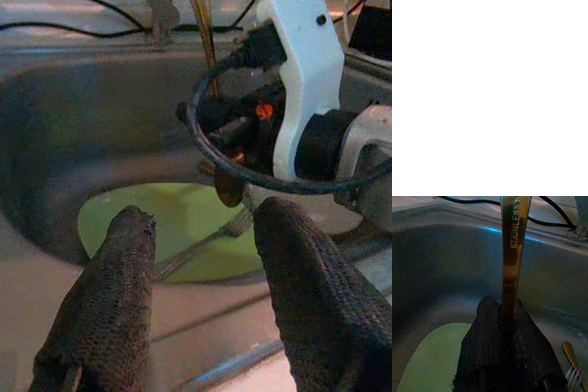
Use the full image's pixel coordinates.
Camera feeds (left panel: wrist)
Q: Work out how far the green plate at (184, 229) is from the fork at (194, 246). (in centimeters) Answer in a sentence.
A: distance from the green plate at (184, 229) to the fork at (194, 246) is roughly 2.9 cm
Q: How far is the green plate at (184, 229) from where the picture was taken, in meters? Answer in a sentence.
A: The green plate at (184, 229) lies at roughly 0.424 m from the camera.
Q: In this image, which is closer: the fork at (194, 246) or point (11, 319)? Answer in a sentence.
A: In the depth comparison of the fork at (194, 246) and point (11, 319), the closer one is point (11, 319).
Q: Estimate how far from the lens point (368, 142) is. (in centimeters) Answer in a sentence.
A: From the viewpoint of this photo, point (368, 142) is 18.0 cm away.
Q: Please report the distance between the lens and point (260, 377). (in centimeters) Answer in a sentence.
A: In this image, the depth of point (260, 377) is roughly 11.5 cm.
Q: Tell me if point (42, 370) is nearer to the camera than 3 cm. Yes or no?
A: No
